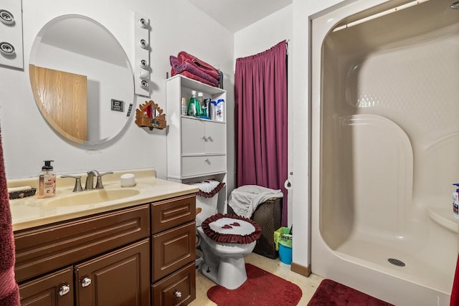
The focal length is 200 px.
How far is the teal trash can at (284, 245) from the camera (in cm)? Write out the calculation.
Opposite edges: (283, 226), (283, 263)
Physical size: about 32.1 cm
Size in pixels = 263 - 226 = 37 px
Distance = focal length * physical size / size in pixels = 200 * 32.1 / 37 = 173.5 cm
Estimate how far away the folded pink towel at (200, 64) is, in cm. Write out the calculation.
Opposite edges: (177, 55), (218, 74)
Physical size: about 40.1 cm
Size in pixels = sqrt((218 - 177)^2 + (74 - 55)^2) = 45 px
Distance = focal length * physical size / size in pixels = 200 * 40.1 / 45 = 178.2 cm
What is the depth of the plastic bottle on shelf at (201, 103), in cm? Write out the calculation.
Opposite edges: (199, 92), (203, 115)
Physical size: about 22.0 cm
Size in pixels = sqrt((203 - 199)^2 + (115 - 92)^2) = 23 px
Distance = focal length * physical size / size in pixels = 200 * 22.0 / 23 = 191.3 cm
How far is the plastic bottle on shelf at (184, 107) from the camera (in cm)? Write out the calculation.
Opposite edges: (184, 97), (184, 115)
Physical size: about 15.2 cm
Size in pixels = 115 - 97 = 18 px
Distance = focal length * physical size / size in pixels = 200 * 15.2 / 18 = 168.9 cm
